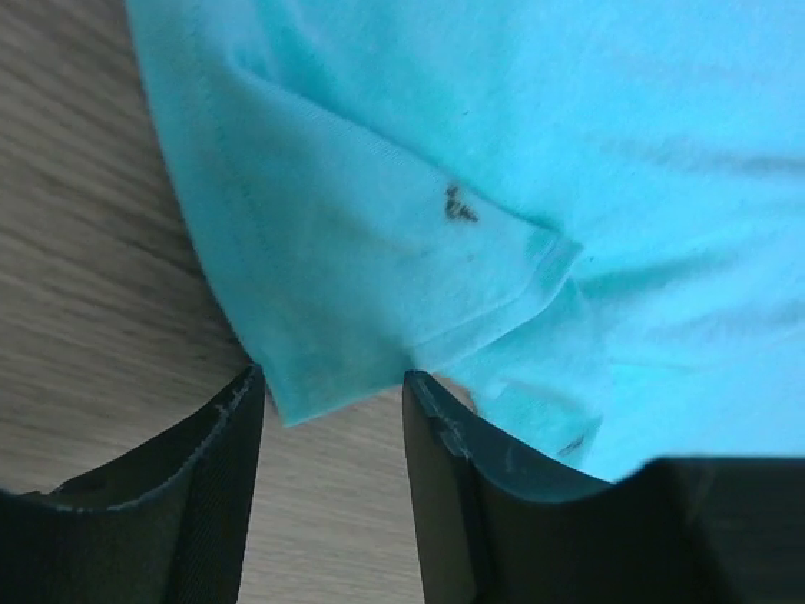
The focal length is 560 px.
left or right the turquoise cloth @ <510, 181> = right
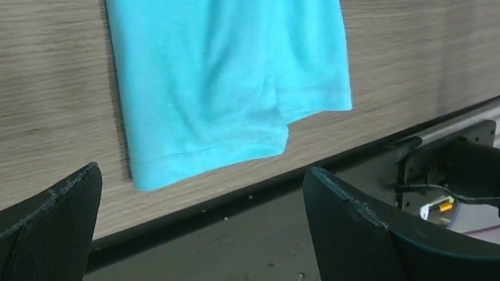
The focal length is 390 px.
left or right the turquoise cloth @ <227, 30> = right
